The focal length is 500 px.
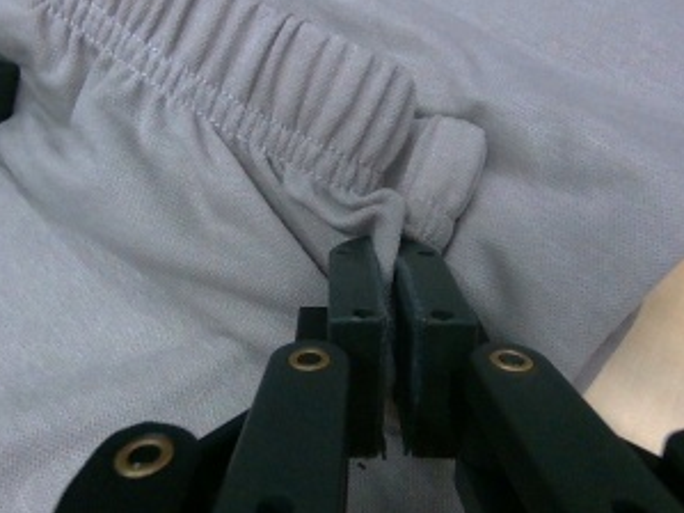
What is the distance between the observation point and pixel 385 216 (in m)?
0.10

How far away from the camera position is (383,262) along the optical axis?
0.10 meters

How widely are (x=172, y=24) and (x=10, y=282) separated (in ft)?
0.22

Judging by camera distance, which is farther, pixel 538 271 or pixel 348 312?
pixel 538 271

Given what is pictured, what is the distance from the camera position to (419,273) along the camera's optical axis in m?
0.09

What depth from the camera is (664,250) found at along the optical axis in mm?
95

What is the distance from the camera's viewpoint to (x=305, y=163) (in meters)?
0.10

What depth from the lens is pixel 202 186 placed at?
0.10 metres

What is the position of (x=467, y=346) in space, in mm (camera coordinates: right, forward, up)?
(19, 74, -14)

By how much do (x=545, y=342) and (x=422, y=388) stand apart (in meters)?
0.03

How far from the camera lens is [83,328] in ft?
0.33

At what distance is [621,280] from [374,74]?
0.06 m

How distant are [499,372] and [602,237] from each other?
0.04 m

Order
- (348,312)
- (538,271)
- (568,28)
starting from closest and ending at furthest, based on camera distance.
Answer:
(348,312), (538,271), (568,28)

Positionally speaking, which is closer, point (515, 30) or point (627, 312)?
point (627, 312)

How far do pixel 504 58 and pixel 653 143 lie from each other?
0.04m

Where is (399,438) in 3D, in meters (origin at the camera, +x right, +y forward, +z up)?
(0.010, 0.088, -0.032)

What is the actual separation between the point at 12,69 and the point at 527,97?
0.384 feet

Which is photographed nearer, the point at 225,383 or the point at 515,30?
the point at 225,383

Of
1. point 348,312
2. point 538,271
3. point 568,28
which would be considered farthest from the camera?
point 568,28

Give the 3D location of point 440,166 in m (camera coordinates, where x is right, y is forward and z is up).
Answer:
(0.020, 0.104, 0.019)

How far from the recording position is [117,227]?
4.07 inches

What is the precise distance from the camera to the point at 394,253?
9.5 centimetres
